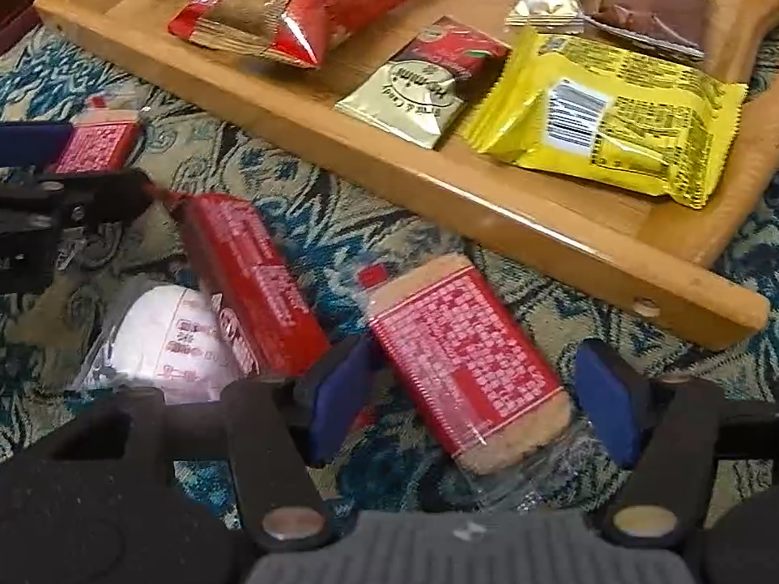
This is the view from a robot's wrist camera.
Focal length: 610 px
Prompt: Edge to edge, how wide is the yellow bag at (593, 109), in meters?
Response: around 0.081 meters

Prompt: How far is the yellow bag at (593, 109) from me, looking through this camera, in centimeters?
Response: around 18.6 centimeters

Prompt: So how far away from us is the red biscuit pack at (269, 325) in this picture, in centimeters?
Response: around 15.5 centimeters

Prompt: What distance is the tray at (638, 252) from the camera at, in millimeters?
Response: around 159 millimeters

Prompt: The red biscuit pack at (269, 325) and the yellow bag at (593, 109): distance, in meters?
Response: around 0.116 meters

